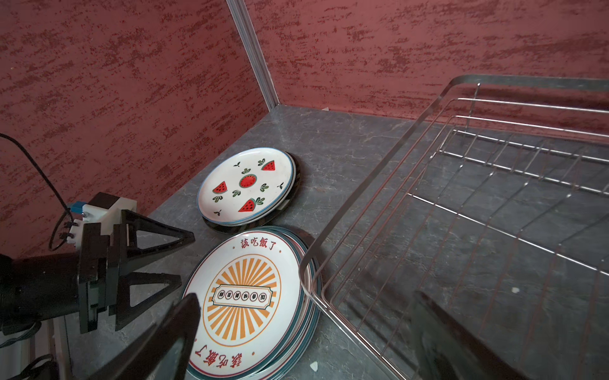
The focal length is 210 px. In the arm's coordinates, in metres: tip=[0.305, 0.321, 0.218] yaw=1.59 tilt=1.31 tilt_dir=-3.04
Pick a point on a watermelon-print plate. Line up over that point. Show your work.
Watermelon-print plate: pixel (246, 185)
Spot straight below the gripper: below the picture
Error right in the picture ≈ -0.167 m
Error up in the picture ≈ 0.302 m
Picture right, in the arm's axes = (cos(yaw), sin(yaw)) = (cos(1.59), sin(1.59)) = (-0.019, 1.000)
Picture up, in the arm's axes = (-sin(yaw), cos(yaw)) = (-1.000, -0.019)
Move = error right * picture right + error up * picture up = -0.167 * (-0.019, 1.000) + 0.302 * (-1.000, -0.019) = (-0.299, -0.173) m
Goal = tip + move = (0.305, 0.321) + (-0.299, -0.173) = (0.006, 0.148) m
Distance to move = sqrt((-0.299)^2 + (-0.173)^2) = 0.345 m
Lined up before the move (within 0.02 m)? 0.345 >= 0.02, so no
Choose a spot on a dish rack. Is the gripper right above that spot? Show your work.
Dish rack: pixel (474, 219)
Spot straight below the gripper: below the picture
Error right in the picture ≈ 0.198 m
Error up in the picture ≈ 0.155 m
Picture right, in the arm's axes = (cos(yaw), sin(yaw)) = (cos(1.59), sin(1.59)) = (-0.019, 1.000)
Picture up, in the arm's axes = (-sin(yaw), cos(yaw)) = (-1.000, -0.019)
Move = error right * picture right + error up * picture up = 0.198 * (-0.019, 1.000) + 0.155 * (-1.000, -0.019) = (-0.159, 0.195) m
Goal = tip + move = (0.305, 0.321) + (-0.159, 0.195) = (0.146, 0.516) m
Distance to move = sqrt((-0.159)^2 + 0.195^2) = 0.252 m
Lined up (within 0.02 m)? 0.252 >= 0.02, so no
